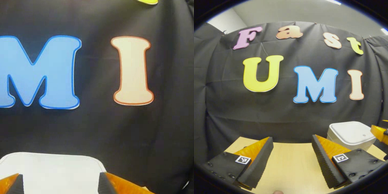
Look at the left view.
what depth is the point at (156,139) at
In inches, please.
about 24.9 inches
Find the distance between the point at (156,139) and the point at (74,89). In inches, please.
about 15.9 inches
From this vantage point, how far off is the point at (74,89) (inches)?
about 21.7 inches
Can you tell how far the point at (148,84) is from the camera (inches)?
about 24.3 inches
What's the distance to the point at (46,140) from the camera position (inches)?
about 20.8 inches
What's the range from the camera to the point at (105,153) (inches)?
about 22.9 inches
